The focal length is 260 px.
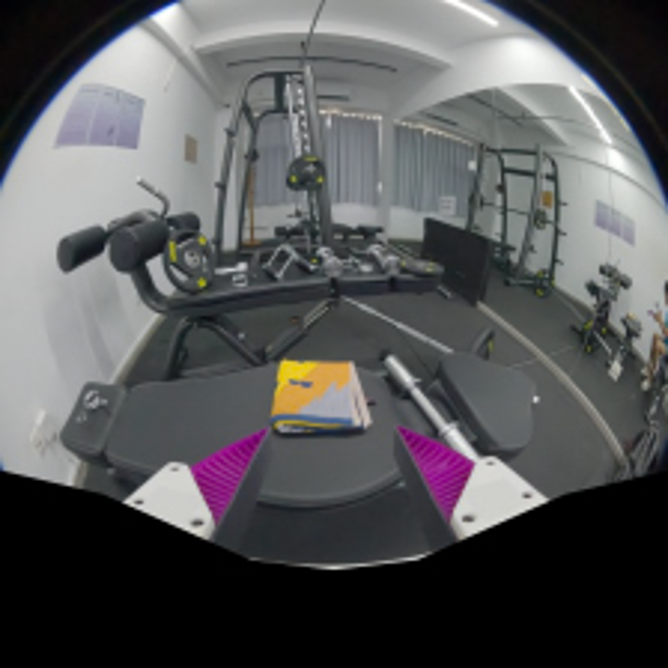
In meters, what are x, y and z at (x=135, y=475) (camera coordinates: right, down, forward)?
(-0.416, 0.299, 0.352)

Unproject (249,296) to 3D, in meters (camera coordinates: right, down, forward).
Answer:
(-0.308, -0.131, 0.903)

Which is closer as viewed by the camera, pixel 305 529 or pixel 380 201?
pixel 305 529

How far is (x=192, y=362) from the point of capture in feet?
4.822

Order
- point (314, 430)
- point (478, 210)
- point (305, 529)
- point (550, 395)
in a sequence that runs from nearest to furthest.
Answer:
point (314, 430)
point (305, 529)
point (550, 395)
point (478, 210)

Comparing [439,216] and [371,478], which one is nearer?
[371,478]

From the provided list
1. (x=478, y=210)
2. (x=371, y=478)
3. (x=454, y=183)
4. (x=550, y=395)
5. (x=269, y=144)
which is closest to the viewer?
(x=371, y=478)

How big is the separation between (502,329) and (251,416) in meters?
2.244

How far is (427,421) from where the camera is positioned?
566mm

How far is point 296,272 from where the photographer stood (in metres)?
1.031

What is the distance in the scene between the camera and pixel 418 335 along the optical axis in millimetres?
1397

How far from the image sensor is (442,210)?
262.6 centimetres

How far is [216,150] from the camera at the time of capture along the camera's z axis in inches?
113.14

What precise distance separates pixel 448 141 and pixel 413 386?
19.019 ft

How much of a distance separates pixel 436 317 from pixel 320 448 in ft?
6.263

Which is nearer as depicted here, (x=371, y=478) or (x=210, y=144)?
(x=371, y=478)

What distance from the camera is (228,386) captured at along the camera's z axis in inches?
22.05

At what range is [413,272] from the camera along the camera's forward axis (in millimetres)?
1035

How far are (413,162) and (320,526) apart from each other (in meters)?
5.565

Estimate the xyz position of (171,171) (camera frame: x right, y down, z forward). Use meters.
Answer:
(-1.562, -1.550, 1.745)

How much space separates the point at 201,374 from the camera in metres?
1.191

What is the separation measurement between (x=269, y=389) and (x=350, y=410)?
0.185m

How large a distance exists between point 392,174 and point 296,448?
511.4cm
